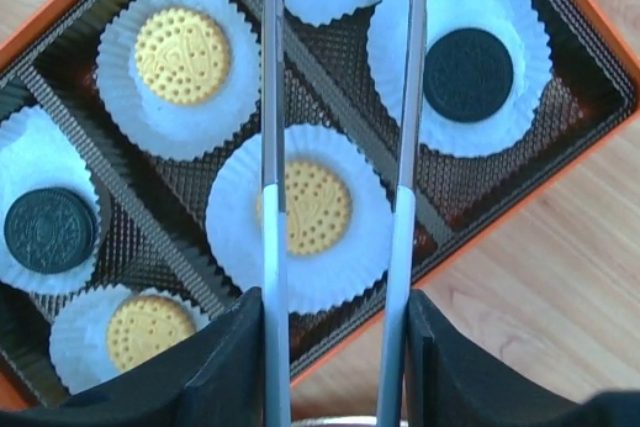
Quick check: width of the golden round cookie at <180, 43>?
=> I'd estimate 4.9 cm.
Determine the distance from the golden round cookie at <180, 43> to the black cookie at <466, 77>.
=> Around 14.5 cm, point to point.
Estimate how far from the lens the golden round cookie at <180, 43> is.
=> 26.7 cm.
